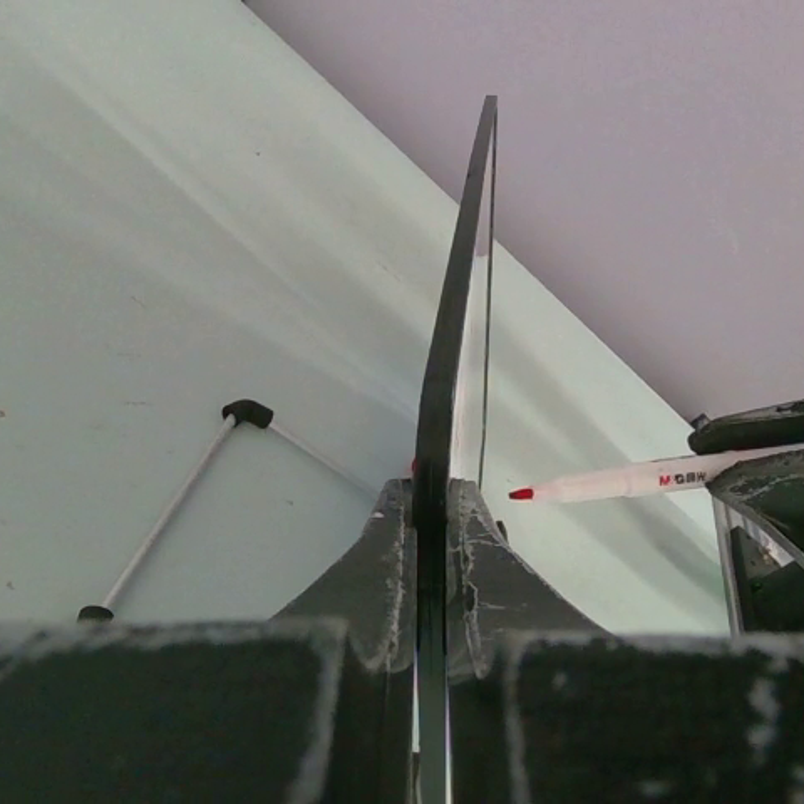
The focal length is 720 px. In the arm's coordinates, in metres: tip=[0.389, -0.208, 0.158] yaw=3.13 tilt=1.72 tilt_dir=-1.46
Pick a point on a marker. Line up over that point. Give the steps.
Marker: pixel (664, 476)
Where the gripper would land: (137, 770)
Error right in the image: about 0.077 m
Error up in the image: about 0.048 m
Image right, in the arm's axes = (cos(yaw), sin(yaw)) = (cos(3.13), sin(3.13)) = (-1.000, 0.012)
Image up, in the arm's axes = (-sin(yaw), cos(yaw)) = (-0.012, -1.000)
Move = error right * image right + error up * image up = 0.077 * (-1.000, 0.012) + 0.048 * (-0.012, -1.000) = (-0.078, -0.047) m
New position = tip + move = (0.389, -0.208) + (-0.078, -0.047) = (0.311, -0.255) m
Length of the move = sqrt((-0.078)^2 + (-0.047)^2) = 0.091 m
Lined up to begin with (within 0.02 m)? 0.091 >= 0.02, so no
